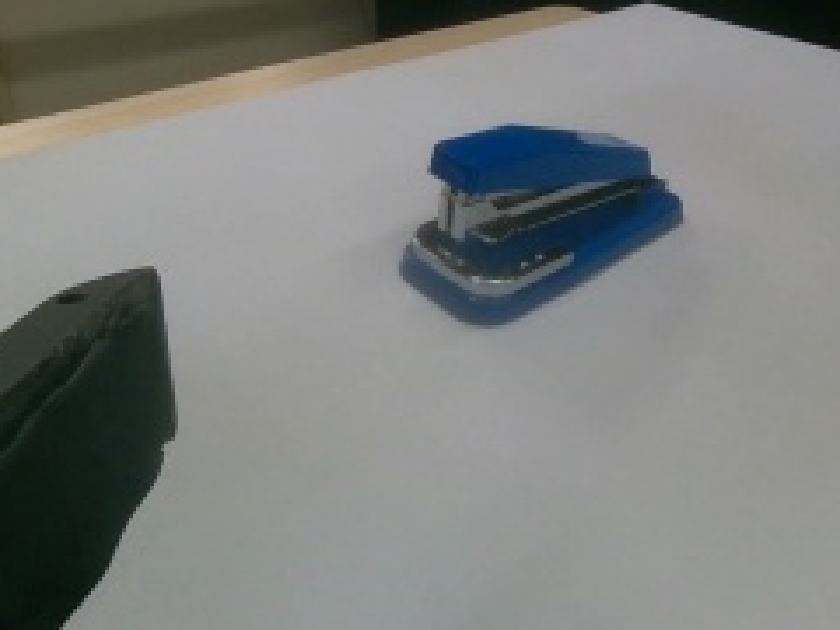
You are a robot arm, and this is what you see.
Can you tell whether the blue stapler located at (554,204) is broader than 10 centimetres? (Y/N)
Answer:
N
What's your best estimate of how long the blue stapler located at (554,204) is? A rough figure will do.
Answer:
11 centimetres
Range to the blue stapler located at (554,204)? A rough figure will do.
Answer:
31 centimetres
